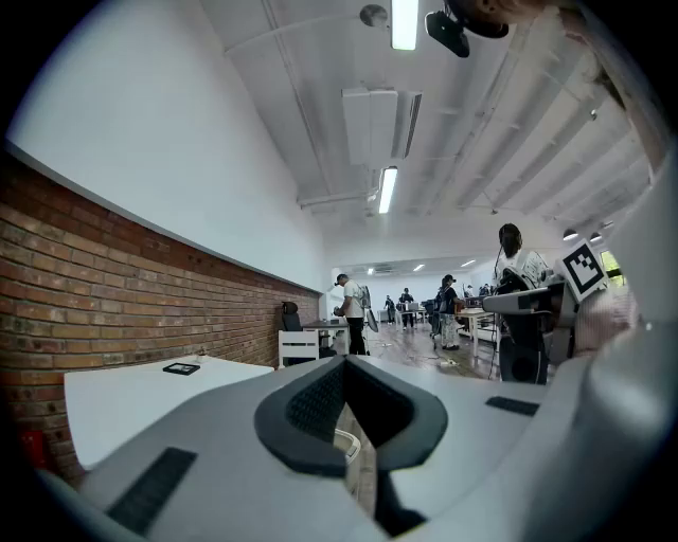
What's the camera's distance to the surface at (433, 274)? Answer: The camera is 5.24 m from the surface at (433, 274).
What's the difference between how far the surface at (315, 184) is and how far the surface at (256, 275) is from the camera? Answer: It's 1.01 m farther away.
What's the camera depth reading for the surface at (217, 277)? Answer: 1.04 m.
